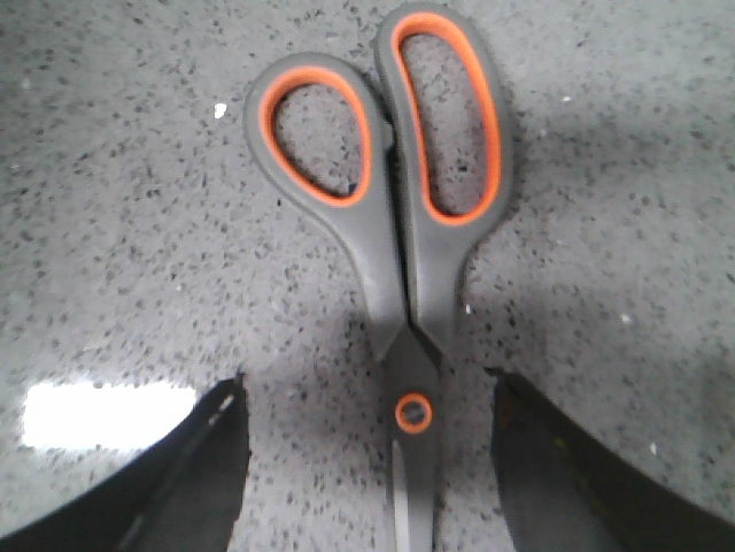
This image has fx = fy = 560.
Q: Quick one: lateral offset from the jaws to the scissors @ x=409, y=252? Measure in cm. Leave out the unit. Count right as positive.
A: 1.1
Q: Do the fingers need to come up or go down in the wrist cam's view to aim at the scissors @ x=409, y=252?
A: up
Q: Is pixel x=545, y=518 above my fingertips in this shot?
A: no
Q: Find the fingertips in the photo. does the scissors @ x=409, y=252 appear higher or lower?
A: higher
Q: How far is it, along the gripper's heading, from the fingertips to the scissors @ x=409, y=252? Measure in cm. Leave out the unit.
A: 5.9
